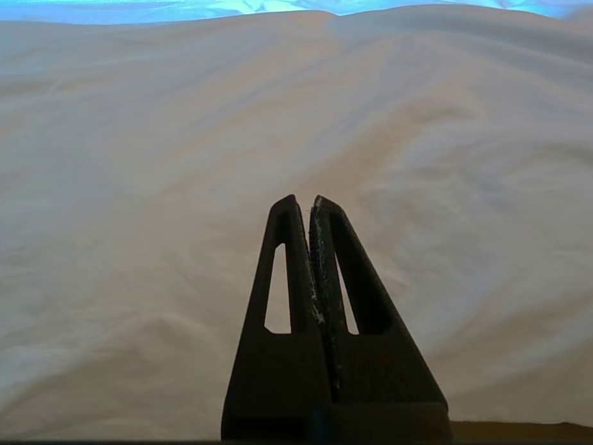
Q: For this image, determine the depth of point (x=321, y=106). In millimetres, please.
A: approximately 362 millimetres
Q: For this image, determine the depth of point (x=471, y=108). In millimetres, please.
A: approximately 350 millimetres
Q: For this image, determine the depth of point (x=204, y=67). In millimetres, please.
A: approximately 405 millimetres
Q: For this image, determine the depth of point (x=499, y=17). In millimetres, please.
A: approximately 431 millimetres
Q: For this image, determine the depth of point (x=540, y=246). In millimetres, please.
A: approximately 285 millimetres
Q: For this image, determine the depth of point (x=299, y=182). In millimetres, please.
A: approximately 316 millimetres
